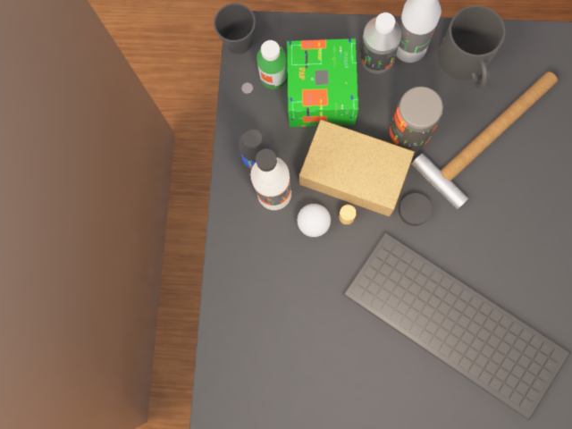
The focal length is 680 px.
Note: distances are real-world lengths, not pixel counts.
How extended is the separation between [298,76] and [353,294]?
1.248ft

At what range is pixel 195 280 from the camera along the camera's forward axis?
6.641ft

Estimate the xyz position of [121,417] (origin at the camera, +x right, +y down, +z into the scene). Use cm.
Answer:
(-41.1, 50.7, 167.3)

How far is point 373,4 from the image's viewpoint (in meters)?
2.166

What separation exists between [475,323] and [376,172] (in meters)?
0.299

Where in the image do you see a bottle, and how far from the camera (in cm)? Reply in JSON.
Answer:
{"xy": [271, 180], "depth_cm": 102.3}

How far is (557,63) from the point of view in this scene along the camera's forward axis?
1220 mm

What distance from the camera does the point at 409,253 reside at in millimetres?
1153

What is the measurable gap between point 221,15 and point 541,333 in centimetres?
76.9

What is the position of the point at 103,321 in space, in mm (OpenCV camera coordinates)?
(-405, 237, 1486)

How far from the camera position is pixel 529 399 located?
3.615 feet

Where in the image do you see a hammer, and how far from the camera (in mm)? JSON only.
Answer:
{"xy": [480, 143], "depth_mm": 1172}

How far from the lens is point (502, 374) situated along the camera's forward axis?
110.9cm

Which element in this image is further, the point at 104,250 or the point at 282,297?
the point at 104,250

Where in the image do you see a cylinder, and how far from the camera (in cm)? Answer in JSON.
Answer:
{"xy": [347, 214], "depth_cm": 114.2}

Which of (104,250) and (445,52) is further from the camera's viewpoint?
(104,250)

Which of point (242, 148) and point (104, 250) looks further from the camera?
point (104, 250)

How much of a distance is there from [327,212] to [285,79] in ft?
0.856

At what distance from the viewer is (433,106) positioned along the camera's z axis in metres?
1.067

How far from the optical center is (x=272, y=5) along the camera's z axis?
217.9cm
